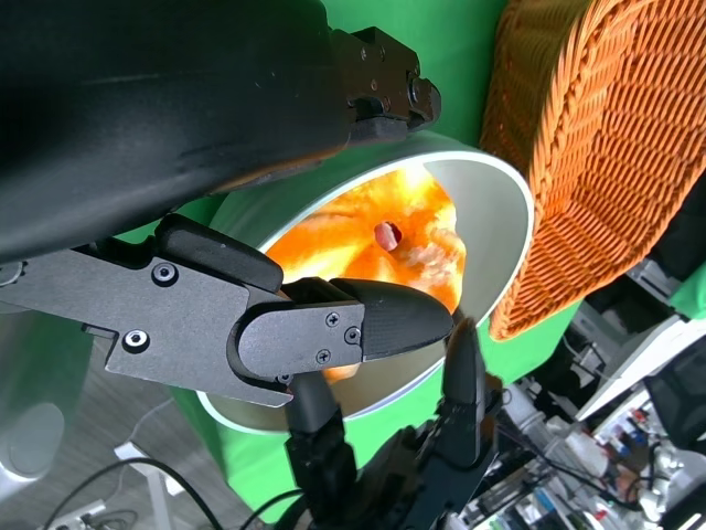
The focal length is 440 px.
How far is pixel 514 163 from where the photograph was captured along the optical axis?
0.878 ft

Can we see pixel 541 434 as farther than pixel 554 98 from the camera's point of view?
Yes

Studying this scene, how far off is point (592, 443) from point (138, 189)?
2.943m

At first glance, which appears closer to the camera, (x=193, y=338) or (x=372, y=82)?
(x=193, y=338)

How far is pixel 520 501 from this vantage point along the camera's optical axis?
9.630ft

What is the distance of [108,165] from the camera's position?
6.6cm

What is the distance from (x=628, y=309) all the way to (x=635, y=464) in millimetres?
1775

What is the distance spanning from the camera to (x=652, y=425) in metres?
2.464

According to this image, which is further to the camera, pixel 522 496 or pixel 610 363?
pixel 522 496

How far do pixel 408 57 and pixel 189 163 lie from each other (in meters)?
0.103

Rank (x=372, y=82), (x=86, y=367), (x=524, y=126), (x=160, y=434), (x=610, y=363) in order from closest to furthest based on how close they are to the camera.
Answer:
1. (x=372, y=82)
2. (x=524, y=126)
3. (x=86, y=367)
4. (x=610, y=363)
5. (x=160, y=434)

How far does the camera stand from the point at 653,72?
31.4 centimetres

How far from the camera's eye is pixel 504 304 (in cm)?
32.6

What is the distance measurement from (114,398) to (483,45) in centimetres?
142.7

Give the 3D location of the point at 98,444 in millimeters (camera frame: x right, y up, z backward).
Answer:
(-866, -588, -1411)

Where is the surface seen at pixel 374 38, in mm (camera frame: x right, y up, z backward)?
(4, 71, -134)

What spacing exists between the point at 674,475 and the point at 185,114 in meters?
2.595

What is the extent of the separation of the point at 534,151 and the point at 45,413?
16.83 inches

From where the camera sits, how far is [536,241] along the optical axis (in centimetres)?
41.8

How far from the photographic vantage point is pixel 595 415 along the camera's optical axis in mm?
2542

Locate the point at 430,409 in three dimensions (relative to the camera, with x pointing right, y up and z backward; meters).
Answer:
(0.106, -0.215, -0.653)

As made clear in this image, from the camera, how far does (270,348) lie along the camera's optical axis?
0.385 ft

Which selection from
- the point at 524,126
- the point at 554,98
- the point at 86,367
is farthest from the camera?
the point at 86,367
